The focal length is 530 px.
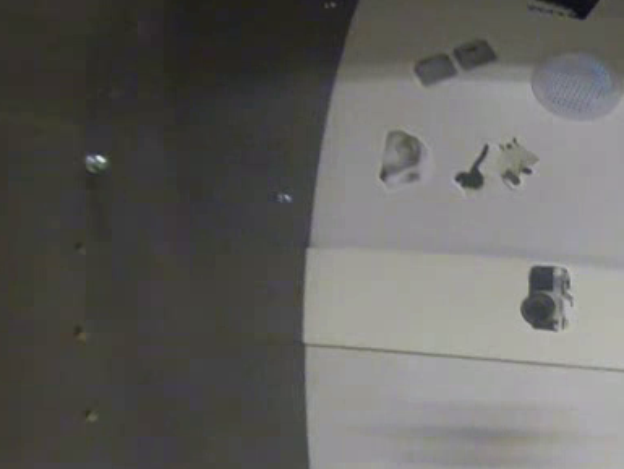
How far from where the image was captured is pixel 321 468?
0.350 m

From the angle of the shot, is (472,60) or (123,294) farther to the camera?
(472,60)

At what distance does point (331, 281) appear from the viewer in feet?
1.187

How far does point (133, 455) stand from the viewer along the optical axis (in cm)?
19.1

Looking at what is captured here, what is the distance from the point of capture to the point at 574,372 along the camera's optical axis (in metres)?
0.296

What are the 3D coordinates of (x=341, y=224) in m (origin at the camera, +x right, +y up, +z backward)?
(0.020, 0.007, -0.366)

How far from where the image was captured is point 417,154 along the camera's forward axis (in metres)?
0.358

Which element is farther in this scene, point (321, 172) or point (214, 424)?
point (321, 172)

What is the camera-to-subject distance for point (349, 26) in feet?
1.292

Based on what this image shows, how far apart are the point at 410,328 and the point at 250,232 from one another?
13.0 centimetres

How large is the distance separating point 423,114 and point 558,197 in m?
0.115

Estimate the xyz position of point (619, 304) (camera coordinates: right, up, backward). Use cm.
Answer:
(19.2, -4.5, -29.2)

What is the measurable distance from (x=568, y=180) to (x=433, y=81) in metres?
0.127

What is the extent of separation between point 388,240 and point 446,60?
0.157 meters

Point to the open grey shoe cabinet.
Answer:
[25,323]

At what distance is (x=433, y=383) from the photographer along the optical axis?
328 mm

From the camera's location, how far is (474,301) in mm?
326
